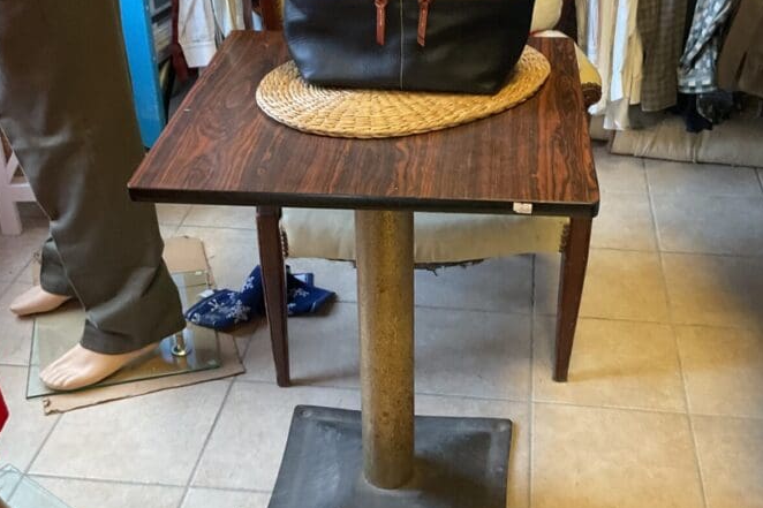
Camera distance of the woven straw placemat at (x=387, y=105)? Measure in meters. 1.91
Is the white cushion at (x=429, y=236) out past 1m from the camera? Yes.
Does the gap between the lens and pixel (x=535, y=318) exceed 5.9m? No.
